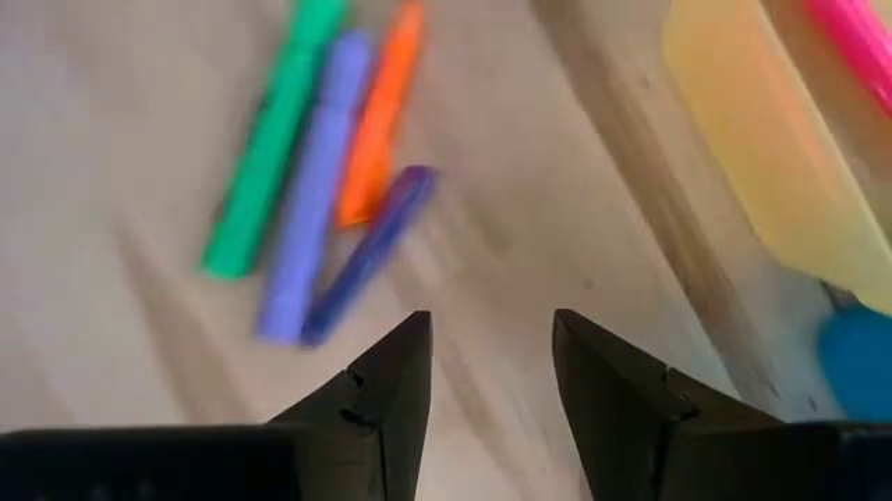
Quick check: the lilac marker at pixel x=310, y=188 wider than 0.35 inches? yes
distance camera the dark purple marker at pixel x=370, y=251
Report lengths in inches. 6.9 inches
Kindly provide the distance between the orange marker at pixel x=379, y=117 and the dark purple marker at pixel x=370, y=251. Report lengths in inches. 2.0 inches
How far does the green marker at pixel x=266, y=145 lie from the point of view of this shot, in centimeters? 16.6 centimeters
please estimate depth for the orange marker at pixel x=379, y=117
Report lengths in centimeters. 16.8 centimeters
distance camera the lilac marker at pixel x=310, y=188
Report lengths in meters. 0.167 meters
